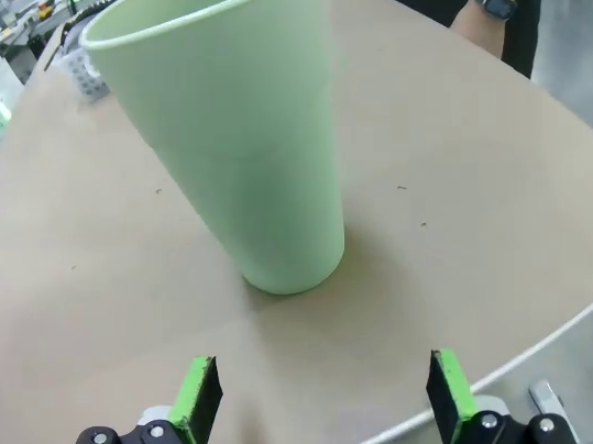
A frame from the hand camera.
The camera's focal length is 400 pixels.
So how far away from us is the spot at (11, 354) in this picture (mm)?
The depth is 233 mm.
So how far away from us is the spot at (424, 345) in this picture (mm)?
The depth is 187 mm.
So how far away from us is the spot at (374, 103) in this picture (mm)?
The depth is 320 mm.
So how far away from us is the spot at (94, 255) in this picture (mm)?
The depth is 275 mm.
